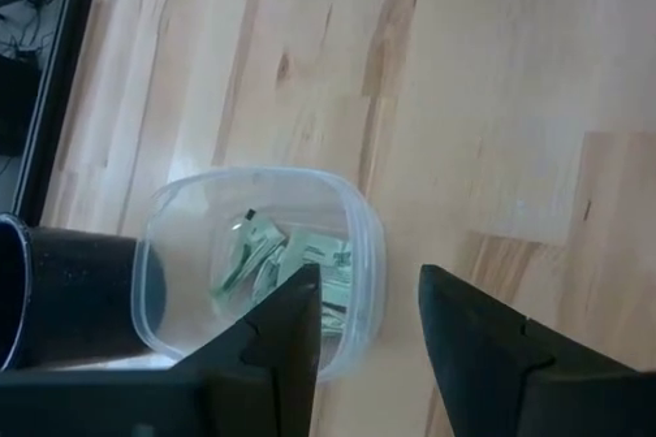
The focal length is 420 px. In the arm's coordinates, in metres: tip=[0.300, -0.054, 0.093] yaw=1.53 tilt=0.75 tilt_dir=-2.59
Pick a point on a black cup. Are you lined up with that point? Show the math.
Black cup: pixel (44, 290)
Going straight down, the gripper lands at: (453, 298)
Gap right in the picture ≈ -0.201 m
Gap up in the picture ≈ 0.005 m
Picture right, in the arm's axes = (cos(yaw), sin(yaw)) = (cos(1.53), sin(1.53)) = (0.041, 0.999)
Picture up, in the arm's axes = (-sin(yaw), cos(yaw)) = (-0.999, 0.041)
Move = gap right * picture right + gap up * picture up = -0.201 * (0.041, 0.999) + 0.005 * (-0.999, 0.041) = (-0.013, -0.201) m
Target = tip + move = (0.300, -0.054) + (-0.013, -0.201) = (0.287, -0.255) m
Distance to move = sqrt((-0.013)^2 + (-0.201)^2) = 0.201 m
Lined up (within 0.02 m)? 0.201 >= 0.02, so no
